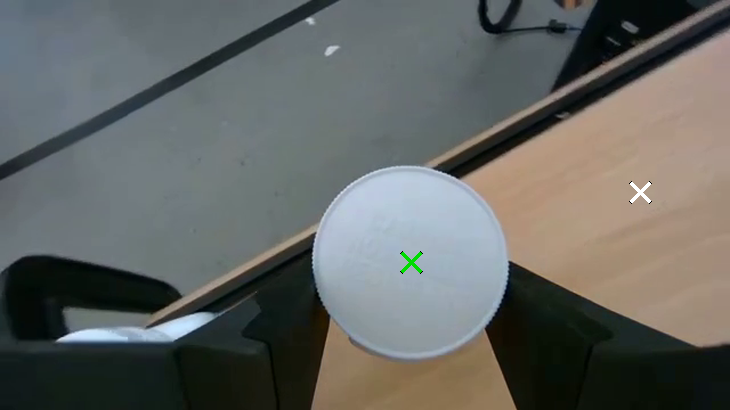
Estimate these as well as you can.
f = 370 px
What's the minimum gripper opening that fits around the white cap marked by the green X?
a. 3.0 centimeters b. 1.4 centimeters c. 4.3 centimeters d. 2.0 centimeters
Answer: c. 4.3 centimeters
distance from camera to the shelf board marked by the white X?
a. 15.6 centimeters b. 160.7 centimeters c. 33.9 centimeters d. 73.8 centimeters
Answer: a. 15.6 centimeters
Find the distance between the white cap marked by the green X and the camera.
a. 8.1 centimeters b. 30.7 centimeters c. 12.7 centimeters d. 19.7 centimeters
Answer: a. 8.1 centimeters
